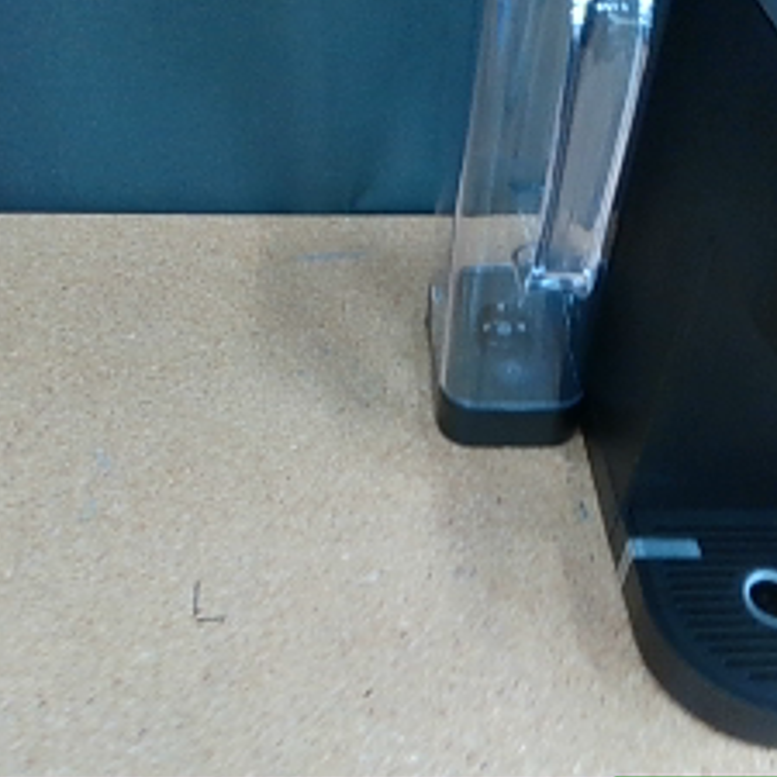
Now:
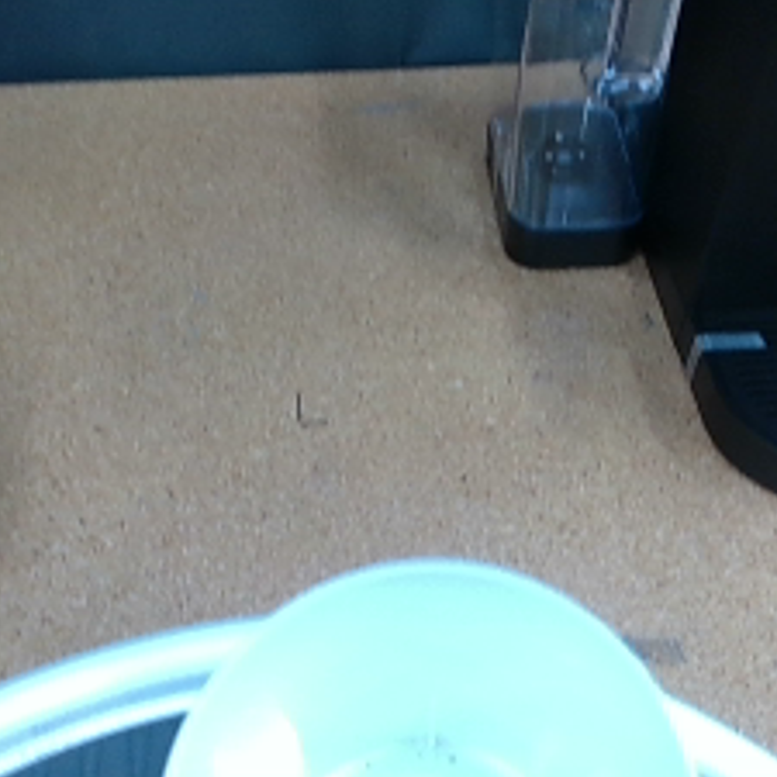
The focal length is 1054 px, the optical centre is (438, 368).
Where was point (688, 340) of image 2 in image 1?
[621, 541]
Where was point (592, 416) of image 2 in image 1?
[514, 621]
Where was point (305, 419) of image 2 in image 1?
[201, 614]
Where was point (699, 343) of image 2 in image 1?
[630, 548]
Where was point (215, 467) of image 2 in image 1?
[96, 670]
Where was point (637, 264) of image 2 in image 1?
[575, 445]
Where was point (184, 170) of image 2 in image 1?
[108, 317]
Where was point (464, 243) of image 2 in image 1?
[395, 412]
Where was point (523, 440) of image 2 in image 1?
[437, 648]
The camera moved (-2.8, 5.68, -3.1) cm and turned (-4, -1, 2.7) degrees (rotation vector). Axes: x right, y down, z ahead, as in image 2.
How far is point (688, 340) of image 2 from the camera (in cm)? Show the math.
In image 1: (621, 541)
Lens distortion: small
Without the rotation = (621, 541) rotated by (4, 1, -2.7) degrees = (645, 457)
Shift in y = 457 - 340 = 117 px
Pixels from centre = 457 - 368 = 89 px
Depth = (focal length * move down - pixels from centre * move ahead) / shift = (1054 * 5.68 - 89 * (-3.1)) / 117 = (5986.72 - (-275.9)) / 117 = 6262.62 / 117 = 53.5 cm
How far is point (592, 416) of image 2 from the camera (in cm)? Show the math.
In image 1: (514, 621)
Lens distortion: small
Without the rotation = (514, 621) rotated by (4, 1, -2.7) degrees = (541, 540)
Shift in y = 540 - 416 = 124 px
Pixels from centre = 540 - 368 = 172 px
Depth = (focal length * move down - pixels from centre * move ahead) / shift = (1054 * 5.68 - 172 * (-3.1)) / 124 = (5986.72 - (-533.2)) / 124 = 6519.92 / 124 = 52.6 cm
